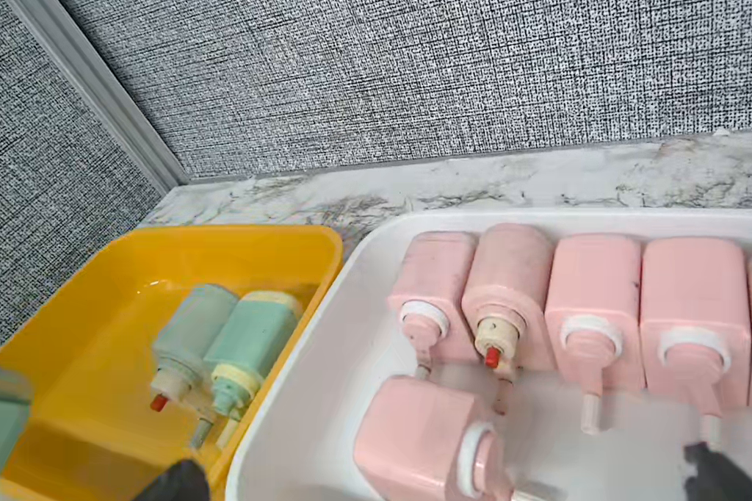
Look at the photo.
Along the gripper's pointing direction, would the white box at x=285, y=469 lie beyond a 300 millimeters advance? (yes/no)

No.

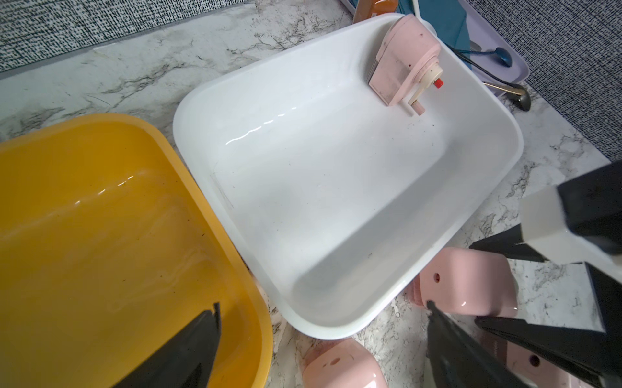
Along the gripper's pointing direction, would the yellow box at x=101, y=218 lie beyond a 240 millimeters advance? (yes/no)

No.

